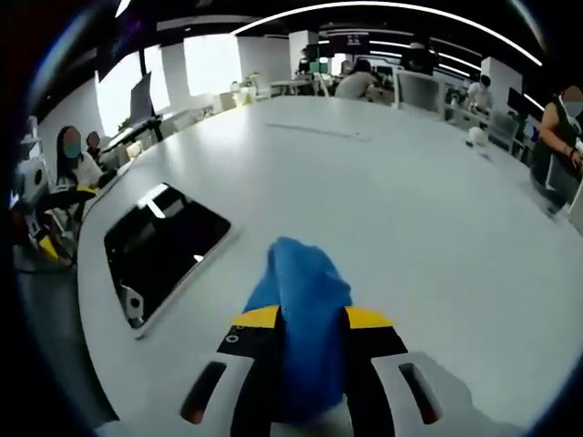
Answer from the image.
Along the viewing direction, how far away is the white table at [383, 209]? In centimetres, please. 21 cm
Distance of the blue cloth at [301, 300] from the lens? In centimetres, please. 10 cm
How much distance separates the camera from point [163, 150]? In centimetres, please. 46 cm
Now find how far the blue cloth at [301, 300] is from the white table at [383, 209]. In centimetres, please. 15 cm
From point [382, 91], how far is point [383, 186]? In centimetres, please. 252 cm
